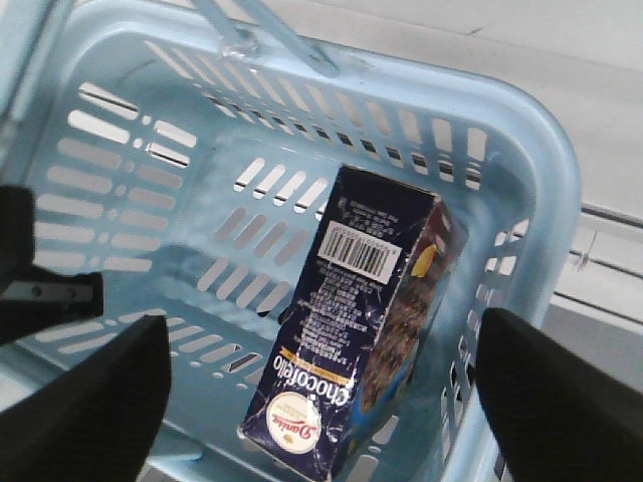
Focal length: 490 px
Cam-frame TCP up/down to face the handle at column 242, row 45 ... up
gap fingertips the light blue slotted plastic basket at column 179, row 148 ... 28.5 cm
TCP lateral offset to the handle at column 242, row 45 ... 3.3 cm left
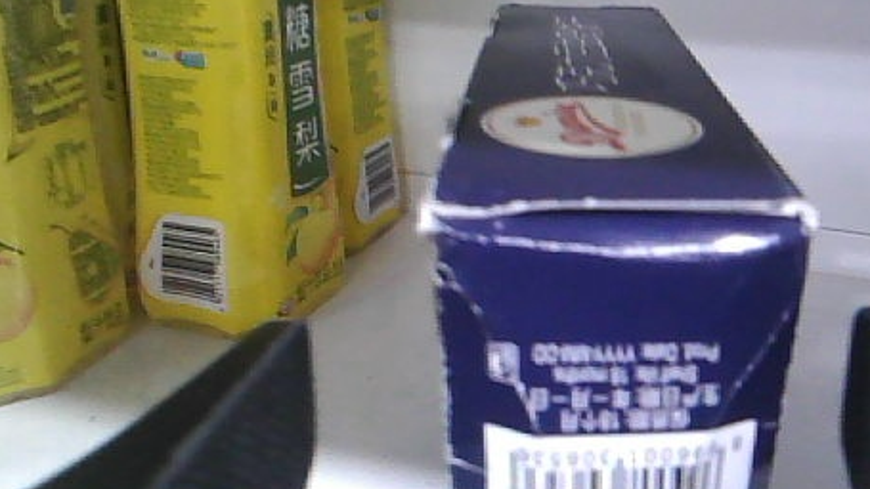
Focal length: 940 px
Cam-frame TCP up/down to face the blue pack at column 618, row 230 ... up
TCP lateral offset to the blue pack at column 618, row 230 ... 0.4 cm right
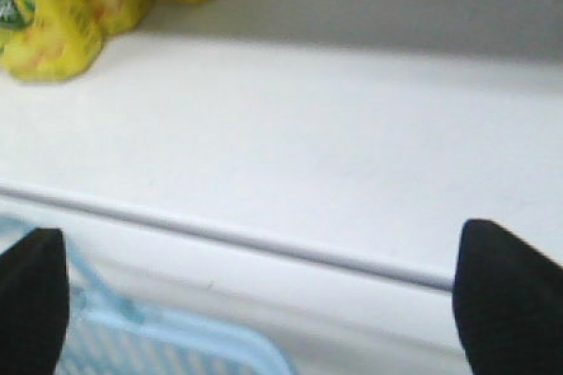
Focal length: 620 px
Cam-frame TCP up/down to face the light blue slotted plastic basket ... down
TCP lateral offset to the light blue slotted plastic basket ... 2.1 cm left
